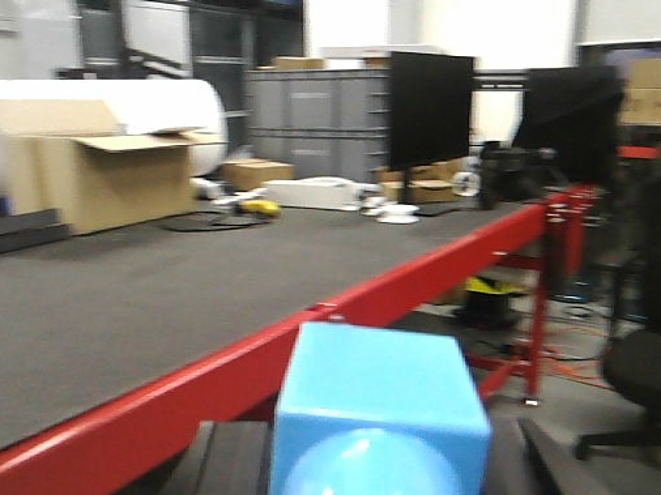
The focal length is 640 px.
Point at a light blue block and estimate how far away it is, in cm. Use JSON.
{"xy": [379, 432], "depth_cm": 8.8}
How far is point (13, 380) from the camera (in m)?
0.850
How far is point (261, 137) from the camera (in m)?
2.548
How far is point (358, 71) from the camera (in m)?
2.200
